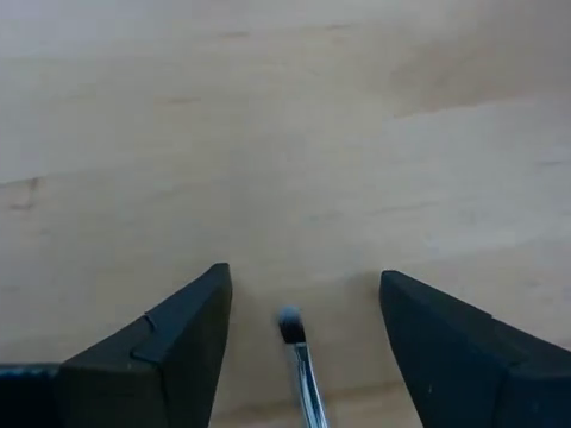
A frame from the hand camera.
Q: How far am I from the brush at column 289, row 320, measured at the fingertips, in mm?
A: 14 mm
